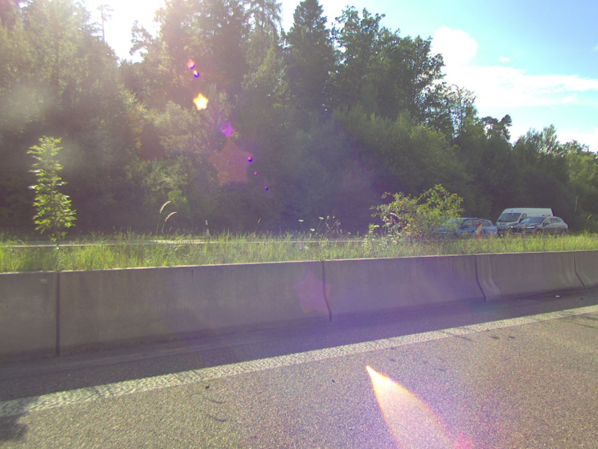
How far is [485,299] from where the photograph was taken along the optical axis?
26.2 feet

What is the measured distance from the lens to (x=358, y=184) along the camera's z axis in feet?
104

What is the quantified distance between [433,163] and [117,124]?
26280mm

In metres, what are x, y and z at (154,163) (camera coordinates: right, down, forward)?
(-11.43, -4.63, 33.20)

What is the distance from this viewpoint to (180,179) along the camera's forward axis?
28833mm

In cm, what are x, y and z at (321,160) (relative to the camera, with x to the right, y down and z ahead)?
(186, -524, 3635)

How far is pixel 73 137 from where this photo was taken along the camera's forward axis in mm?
21076

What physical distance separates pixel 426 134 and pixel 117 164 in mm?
25478

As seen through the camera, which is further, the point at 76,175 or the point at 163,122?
the point at 163,122

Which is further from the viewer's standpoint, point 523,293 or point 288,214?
point 288,214

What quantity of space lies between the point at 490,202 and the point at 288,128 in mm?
24820

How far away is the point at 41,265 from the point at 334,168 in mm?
30792

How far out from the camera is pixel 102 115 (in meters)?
24.9

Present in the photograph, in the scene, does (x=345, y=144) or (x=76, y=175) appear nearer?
(x=76, y=175)

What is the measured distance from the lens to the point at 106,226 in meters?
24.5

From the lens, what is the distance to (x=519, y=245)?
9.69m

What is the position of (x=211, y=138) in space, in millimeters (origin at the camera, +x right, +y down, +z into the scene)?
(-6082, -5719, 29283)

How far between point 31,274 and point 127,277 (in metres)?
0.98

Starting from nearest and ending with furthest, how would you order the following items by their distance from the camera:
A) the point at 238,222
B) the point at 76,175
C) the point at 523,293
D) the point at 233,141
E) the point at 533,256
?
the point at 523,293, the point at 533,256, the point at 76,175, the point at 238,222, the point at 233,141

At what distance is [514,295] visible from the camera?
8.52m

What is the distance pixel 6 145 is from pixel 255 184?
15171 millimetres

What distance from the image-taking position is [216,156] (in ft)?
96.7

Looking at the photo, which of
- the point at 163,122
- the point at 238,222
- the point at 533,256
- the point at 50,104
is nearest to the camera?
the point at 533,256
